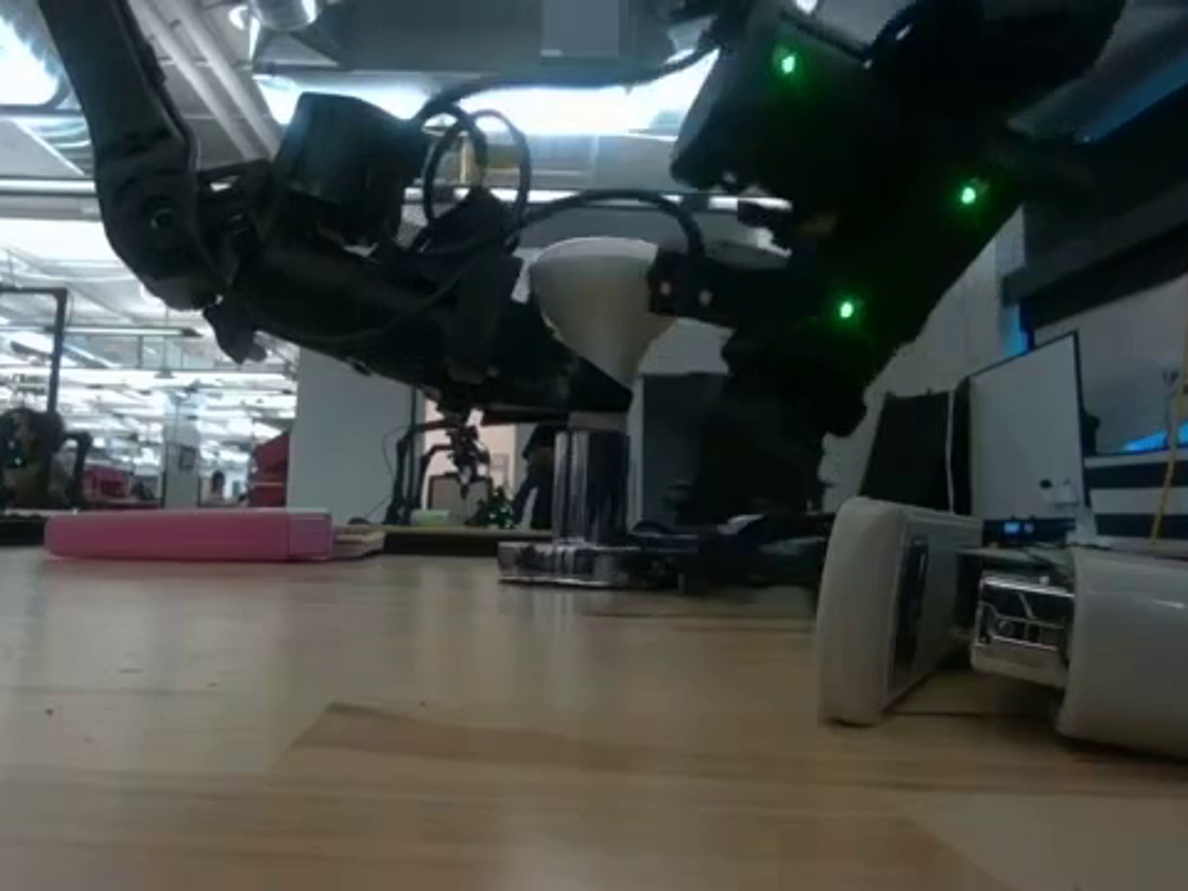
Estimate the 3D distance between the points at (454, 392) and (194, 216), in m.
0.174
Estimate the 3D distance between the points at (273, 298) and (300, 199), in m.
0.058
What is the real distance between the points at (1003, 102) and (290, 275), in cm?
32.3
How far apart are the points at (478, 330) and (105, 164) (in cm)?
20.8
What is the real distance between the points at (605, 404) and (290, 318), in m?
0.168
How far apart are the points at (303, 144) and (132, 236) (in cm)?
10.4
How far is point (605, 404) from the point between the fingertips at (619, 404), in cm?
2.6
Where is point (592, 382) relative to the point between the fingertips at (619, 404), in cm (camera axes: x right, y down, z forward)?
-1.8, -1.0, -2.5
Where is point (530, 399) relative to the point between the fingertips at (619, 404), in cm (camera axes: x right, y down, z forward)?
-5.0, -0.1, -3.7
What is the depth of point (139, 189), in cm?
39.1
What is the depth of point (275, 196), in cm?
43.2
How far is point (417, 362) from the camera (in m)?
0.415
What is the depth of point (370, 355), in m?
0.419
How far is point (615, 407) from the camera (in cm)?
41.6
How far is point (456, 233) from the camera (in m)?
0.420
